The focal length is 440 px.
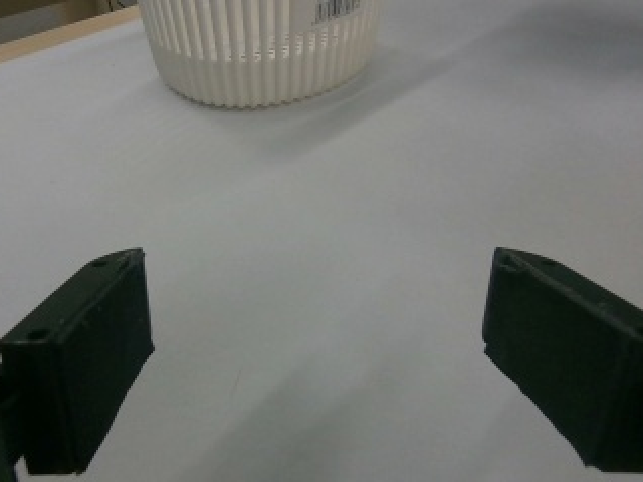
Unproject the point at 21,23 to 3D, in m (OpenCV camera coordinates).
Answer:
(-0.952, -0.693, 1.295)

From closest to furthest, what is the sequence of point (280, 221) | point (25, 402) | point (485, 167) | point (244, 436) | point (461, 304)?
point (25, 402) < point (244, 436) < point (461, 304) < point (280, 221) < point (485, 167)

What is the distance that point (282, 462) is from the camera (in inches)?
4.96

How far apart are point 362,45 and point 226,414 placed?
0.22 metres

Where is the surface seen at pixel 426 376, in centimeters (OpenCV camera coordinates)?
(3.5, 4.5, 15.0)

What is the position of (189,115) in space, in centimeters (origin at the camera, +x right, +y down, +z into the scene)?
(-8.0, -7.6, 25.8)

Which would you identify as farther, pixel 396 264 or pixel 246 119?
pixel 246 119

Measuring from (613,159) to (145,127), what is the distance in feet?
0.85

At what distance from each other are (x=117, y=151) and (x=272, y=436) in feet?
0.57

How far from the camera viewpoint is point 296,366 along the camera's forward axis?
0.486 feet

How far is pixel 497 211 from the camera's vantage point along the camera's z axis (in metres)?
0.21

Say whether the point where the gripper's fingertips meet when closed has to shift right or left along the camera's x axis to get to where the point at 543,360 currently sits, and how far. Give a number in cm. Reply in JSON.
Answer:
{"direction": "right", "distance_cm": 4.1}

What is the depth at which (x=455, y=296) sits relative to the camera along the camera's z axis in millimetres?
174

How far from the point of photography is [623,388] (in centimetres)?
6.8

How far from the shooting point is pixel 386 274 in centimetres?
18.0

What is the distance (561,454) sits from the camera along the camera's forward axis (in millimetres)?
135

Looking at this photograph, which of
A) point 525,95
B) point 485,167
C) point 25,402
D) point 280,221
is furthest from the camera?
point 525,95

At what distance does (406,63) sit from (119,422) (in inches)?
11.56

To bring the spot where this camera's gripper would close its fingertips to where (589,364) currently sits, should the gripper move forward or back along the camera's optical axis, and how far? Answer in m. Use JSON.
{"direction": "back", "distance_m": 0.041}

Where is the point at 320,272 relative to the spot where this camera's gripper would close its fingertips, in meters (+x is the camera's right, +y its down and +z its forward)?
(0.000, 0.005, 0.064)

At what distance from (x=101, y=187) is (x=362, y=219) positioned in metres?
0.13

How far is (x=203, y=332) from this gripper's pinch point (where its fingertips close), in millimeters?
64

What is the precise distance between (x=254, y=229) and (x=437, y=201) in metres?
0.09

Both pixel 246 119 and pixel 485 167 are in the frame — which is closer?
pixel 485 167

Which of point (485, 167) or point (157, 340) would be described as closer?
point (157, 340)

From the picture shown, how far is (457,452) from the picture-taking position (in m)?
0.13

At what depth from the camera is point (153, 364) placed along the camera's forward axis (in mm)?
144
